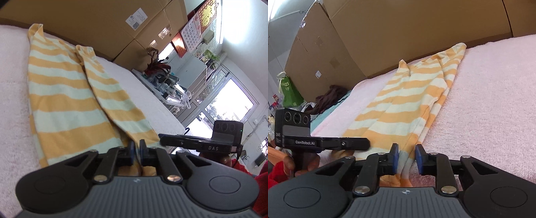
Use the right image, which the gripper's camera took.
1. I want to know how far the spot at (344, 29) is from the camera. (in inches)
Approximately 21.1 in.
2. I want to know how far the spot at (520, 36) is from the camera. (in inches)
Approximately 12.0 in.
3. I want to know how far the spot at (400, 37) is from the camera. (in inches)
Approximately 18.8 in.
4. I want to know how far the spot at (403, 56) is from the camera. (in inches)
Approximately 20.5 in.
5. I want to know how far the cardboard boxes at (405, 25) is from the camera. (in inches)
Approximately 17.5 in.
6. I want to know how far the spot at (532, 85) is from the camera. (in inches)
Approximately 6.0 in.
